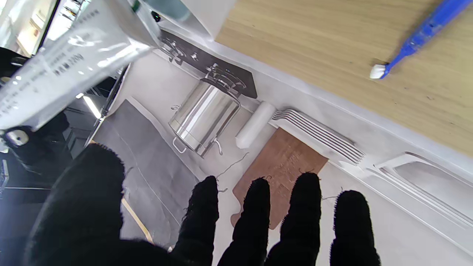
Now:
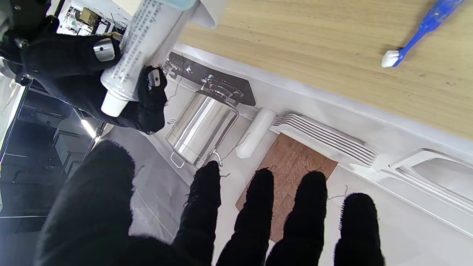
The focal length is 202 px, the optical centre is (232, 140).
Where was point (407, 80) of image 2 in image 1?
[393, 90]
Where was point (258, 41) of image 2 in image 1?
[262, 39]
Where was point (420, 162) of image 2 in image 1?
[402, 164]
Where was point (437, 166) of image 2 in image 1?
[416, 168]
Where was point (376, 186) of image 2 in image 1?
[361, 183]
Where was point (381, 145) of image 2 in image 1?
[369, 145]
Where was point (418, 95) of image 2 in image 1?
[403, 104]
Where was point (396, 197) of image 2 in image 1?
[377, 194]
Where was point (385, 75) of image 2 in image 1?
[375, 83]
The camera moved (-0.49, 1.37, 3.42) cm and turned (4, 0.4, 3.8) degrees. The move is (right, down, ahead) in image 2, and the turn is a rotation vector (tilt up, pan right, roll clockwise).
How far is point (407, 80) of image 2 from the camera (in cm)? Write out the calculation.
Match in image 1: (393, 90)
Lens distortion: small
With the camera's turn undone = (393, 90) rotated by (-4, -0.4, -3.8) degrees = (385, 95)
Shift in x = 385 − 407 = -22 px
Pixels from centre = 385 − 232 = 153 px
Depth = (focal length × move right − pixels from centre × move ahead) ÷ shift = (202 × (-0.49) − 153 × 3.42) ÷ (-22) = (-98.98 − 523.26) ÷ (-22) = -622.24 ÷ (-22) = 28.3 cm
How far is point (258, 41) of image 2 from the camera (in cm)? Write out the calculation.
Match in image 1: (262, 39)
Lens distortion: small
With the camera's turn undone = (262, 39) rotated by (-4, -0.4, -3.8) degrees = (254, 54)
Shift in y = 54 − 41 = 13 px
Pixels from centre = 54 − 140 = -86 px
Depth = (focal length × move down − pixels from centre × move ahead) ÷ shift = (202 × 1.37 − (-86) × 3.42) ÷ 13 = (276.74 − (-294.12)) ÷ 13 = 570.86 ÷ 13 = 43.9 cm
